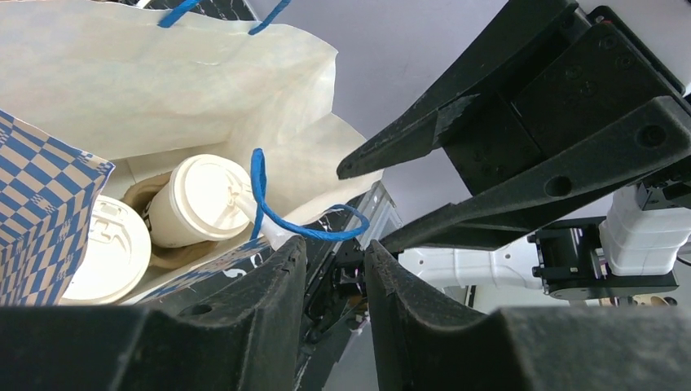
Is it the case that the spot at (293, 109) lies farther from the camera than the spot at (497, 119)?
Yes.
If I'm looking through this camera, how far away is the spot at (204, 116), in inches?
Roughly 14 in.
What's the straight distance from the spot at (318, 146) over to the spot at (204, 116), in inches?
Roughly 5 in.
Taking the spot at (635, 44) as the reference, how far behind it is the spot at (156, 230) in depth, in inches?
Roughly 9 in.
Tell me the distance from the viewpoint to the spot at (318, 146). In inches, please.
Roughly 13 in.
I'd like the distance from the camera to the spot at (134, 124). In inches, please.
Roughly 12 in.
